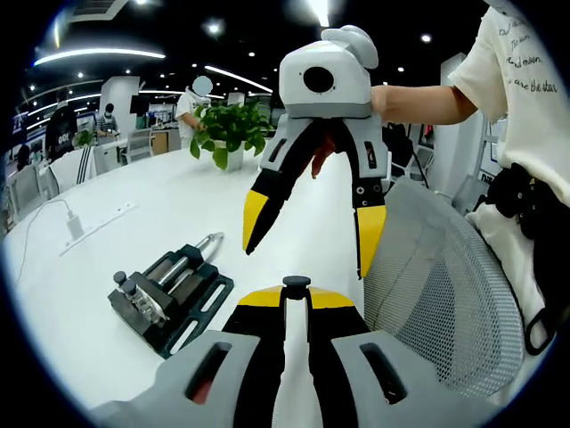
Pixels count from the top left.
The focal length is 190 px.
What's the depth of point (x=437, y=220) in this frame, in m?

0.232 m.

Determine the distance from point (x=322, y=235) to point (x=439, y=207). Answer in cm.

23.8 cm.

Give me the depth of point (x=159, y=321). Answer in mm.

137 mm.

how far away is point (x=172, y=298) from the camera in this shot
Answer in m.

0.156 m.

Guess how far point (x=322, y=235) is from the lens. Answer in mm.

388 mm.

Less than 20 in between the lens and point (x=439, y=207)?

Yes.

